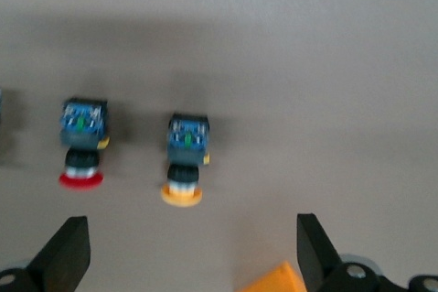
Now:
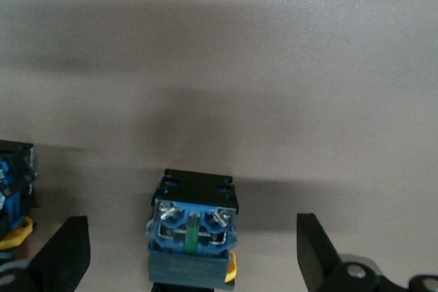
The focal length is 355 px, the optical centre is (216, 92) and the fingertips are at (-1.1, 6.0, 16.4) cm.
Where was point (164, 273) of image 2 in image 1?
[174, 158]
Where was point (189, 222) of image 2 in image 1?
[187, 133]
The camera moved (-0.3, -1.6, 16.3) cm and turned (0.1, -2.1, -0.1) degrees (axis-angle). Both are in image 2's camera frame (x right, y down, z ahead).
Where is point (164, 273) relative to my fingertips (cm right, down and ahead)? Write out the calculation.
In image 1: (174, 158)
Lens distortion: small
With the camera's turn undone = (174, 158) rotated by (-0.1, 2.1, 0.1) degrees = (187, 158)
Parallax in y = 158 - 273 = -115 px
Pixels from centre = 158 - 92 = 66 px
Depth = (focal length * move down - pixels from centre * move ahead) / parallax = (355 * (-1.6) - 66 * 16.3) / (-115) = (-568 - 1075.8) / (-115) = -1643.8 / (-115) = 14.3 cm
Right of the camera = (x - centre x) * depth / focal length = (164 - 216) * 14.3 / 355 = -2.1 cm
Down from the camera = (y - centre y) * depth / focal length = (273 - 92) * 14.3 / 355 = 7.3 cm
From the fingertips = (right, down, depth) - fingertips = (-2.1, 7.3, 14.3) - (-1.1, 6.0, 16.4) = (-1.0, 1.3, -2.1) cm
Between the fingers? maybe
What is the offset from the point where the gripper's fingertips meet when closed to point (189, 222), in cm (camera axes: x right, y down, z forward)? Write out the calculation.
In image 1: (187, 133)
Lens distortion: small
With the camera's turn undone = (187, 133) rotated by (-0.1, 2.1, 0.1) degrees = (200, 133)
Parallax in y = 133 - 222 = -89 px
Pixels from centre = 133 - 92 = 41 px
Depth = (focal length * move down - pixels from centre * move ahead) / parallax = (355 * (-1.6) - 41 * 16.3) / (-89) = (-568 - 668.3) / (-89) = -1236.3 / (-89) = 13.9 cm
Right of the camera = (x - centre x) * depth / focal length = (189 - 216) * 13.9 / 355 = -1.1 cm
Down from the camera = (y - centre y) * depth / focal length = (222 - 92) * 13.9 / 355 = 5.1 cm
From the fingertips = (right, down, depth) - fingertips = (-1.1, 5.1, 13.9) - (-1.1, 6.0, 16.4) = (0.0, -0.9, -2.5) cm
Between the fingers? maybe
